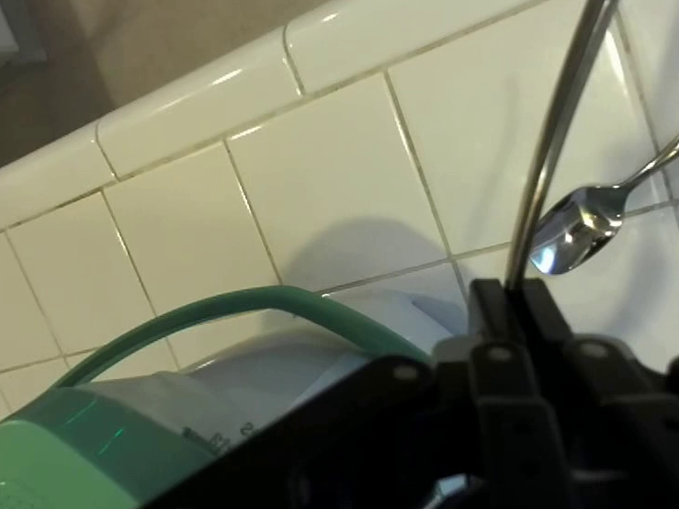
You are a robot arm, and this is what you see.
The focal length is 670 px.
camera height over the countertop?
about 12.7 inches
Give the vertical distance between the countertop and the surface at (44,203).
about 0.0 inches
